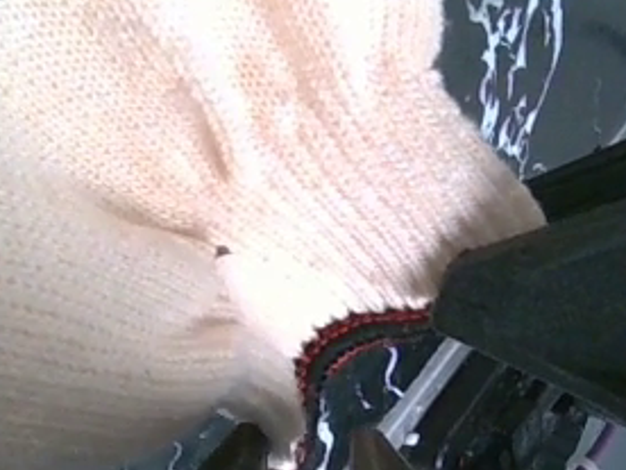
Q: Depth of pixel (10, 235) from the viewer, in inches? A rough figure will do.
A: 3 in
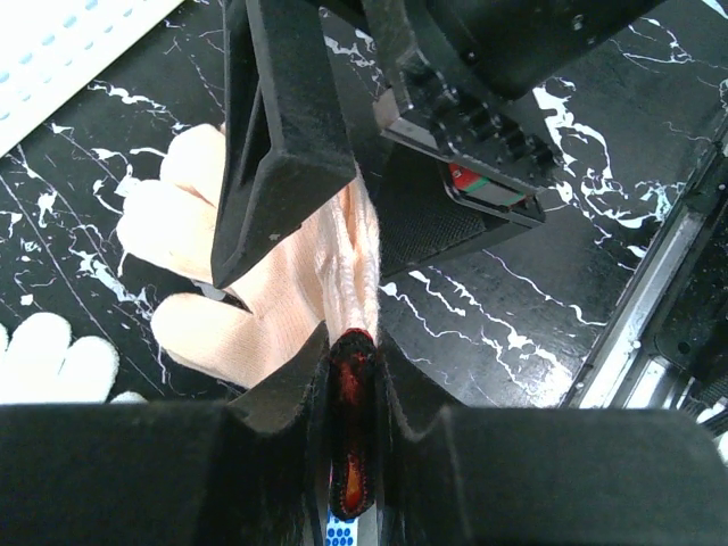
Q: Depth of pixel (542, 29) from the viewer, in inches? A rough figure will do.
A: 4 in
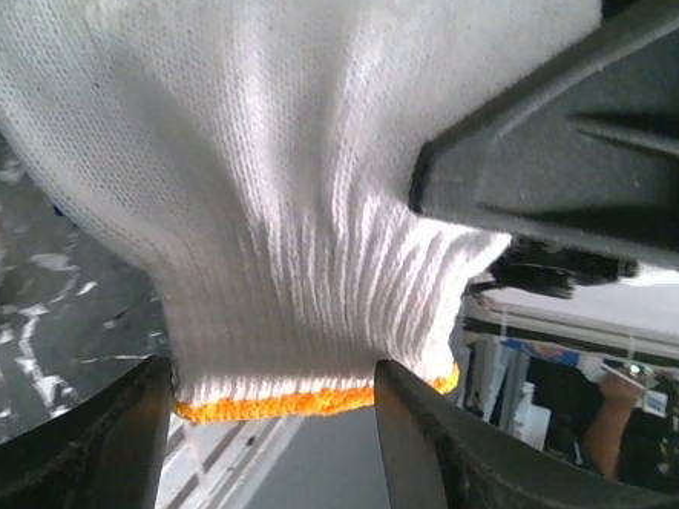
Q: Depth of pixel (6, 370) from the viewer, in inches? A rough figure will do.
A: 6 in
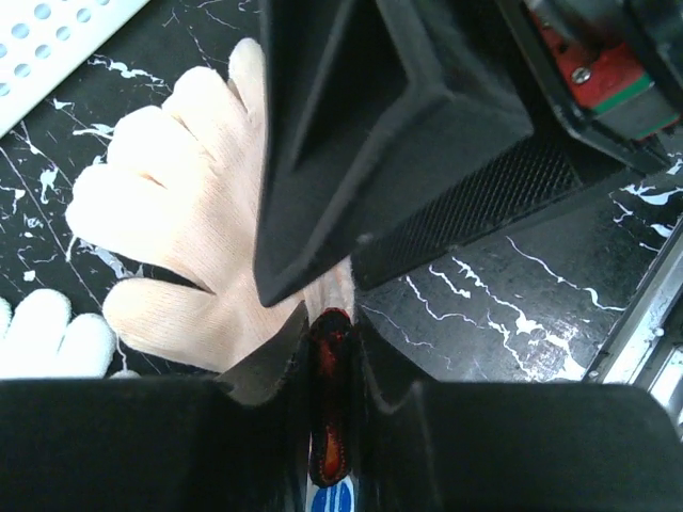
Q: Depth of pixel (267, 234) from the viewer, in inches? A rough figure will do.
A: 4 in
